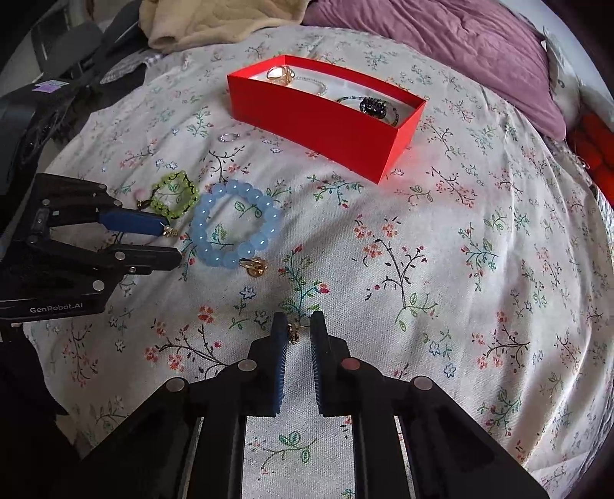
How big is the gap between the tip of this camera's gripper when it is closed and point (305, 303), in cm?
1.4

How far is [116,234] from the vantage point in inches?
6.11

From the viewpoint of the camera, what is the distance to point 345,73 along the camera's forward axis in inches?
7.72

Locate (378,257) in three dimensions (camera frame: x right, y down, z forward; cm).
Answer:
(5.1, -0.1, 14.8)

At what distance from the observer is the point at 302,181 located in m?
0.181

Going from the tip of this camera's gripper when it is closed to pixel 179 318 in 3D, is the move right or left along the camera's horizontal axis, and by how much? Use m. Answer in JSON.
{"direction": "left", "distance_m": 0.077}

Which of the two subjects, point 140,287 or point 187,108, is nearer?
point 140,287

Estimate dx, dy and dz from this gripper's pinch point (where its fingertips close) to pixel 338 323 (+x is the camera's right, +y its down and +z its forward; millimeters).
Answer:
(21, 0, 2)

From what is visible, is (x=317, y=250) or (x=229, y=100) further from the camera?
(x=229, y=100)

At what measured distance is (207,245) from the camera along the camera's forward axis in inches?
6.18

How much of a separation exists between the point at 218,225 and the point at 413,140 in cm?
22.0

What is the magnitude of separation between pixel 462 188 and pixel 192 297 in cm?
25.3

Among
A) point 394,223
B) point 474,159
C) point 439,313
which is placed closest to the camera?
point 439,313

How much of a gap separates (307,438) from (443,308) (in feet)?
0.387

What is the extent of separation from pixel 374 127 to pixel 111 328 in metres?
0.233

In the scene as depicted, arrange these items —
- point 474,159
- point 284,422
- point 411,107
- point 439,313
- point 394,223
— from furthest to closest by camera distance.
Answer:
point 474,159 → point 411,107 → point 394,223 → point 439,313 → point 284,422

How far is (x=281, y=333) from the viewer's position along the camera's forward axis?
0.328 feet

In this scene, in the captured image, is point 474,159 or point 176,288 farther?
point 474,159

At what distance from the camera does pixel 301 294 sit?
0.460 feet

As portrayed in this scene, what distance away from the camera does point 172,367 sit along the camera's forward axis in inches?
4.53

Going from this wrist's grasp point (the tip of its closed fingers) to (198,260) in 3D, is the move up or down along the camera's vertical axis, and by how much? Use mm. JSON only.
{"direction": "up", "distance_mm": 36}

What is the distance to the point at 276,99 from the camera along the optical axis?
17.7 cm

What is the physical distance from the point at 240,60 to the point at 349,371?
49.5 cm

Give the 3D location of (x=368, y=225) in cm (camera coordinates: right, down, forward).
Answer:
(4.8, -2.4, 15.9)

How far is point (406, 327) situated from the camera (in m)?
0.129

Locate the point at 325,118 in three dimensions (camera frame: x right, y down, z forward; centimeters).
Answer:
(2.1, -11.3, 16.5)

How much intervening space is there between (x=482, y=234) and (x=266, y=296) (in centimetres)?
18.4
